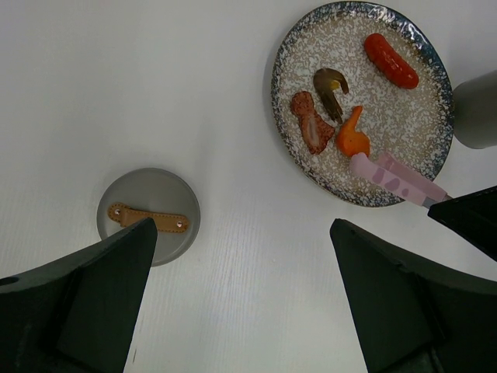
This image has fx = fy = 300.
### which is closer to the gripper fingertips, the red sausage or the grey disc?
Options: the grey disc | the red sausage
the grey disc

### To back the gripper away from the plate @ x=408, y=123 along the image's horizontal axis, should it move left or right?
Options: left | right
left

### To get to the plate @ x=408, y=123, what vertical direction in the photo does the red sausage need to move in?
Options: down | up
down

